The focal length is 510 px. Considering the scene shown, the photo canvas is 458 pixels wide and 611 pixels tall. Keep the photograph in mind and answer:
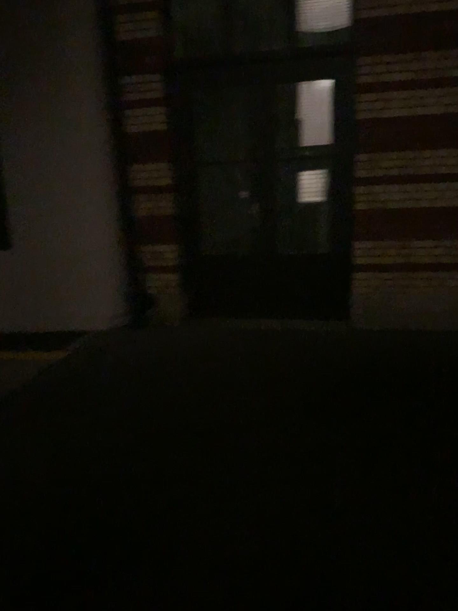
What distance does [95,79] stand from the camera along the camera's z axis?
4.66 m

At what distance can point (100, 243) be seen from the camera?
500 centimetres

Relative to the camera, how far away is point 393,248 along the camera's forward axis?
4.59 metres

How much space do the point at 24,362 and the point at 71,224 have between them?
1.42m

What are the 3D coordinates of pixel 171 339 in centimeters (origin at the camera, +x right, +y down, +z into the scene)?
(-52, 37, 470)

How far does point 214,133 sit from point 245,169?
17.9 inches

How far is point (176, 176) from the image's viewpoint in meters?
4.97

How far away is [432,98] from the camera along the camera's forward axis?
4223 mm

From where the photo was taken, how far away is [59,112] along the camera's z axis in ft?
15.5

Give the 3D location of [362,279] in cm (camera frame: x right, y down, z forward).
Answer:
(125, -18, 472)

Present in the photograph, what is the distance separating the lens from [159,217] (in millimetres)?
4988

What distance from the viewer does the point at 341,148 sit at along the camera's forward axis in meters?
4.70

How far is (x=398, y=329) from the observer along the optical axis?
4.65 m

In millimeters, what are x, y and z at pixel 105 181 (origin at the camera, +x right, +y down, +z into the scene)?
(-1181, -1126, 4895)

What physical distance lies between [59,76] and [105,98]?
17.3 inches

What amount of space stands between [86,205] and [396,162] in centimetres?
289
